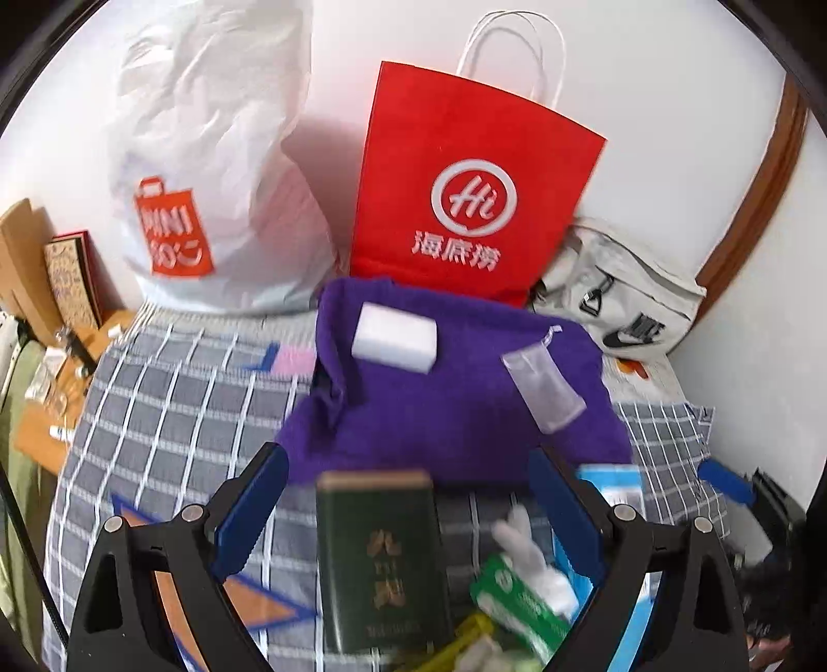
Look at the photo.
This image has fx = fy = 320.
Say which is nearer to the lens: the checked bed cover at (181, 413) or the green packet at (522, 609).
The nearer one is the green packet.
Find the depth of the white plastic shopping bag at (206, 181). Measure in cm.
Around 17.1 cm.
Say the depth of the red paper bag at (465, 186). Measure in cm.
27.1 cm from the camera.
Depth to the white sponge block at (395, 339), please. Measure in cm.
I'd estimate 30.4 cm.
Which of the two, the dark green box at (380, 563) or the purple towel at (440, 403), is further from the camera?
It's the purple towel.
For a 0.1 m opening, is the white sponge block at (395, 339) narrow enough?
yes
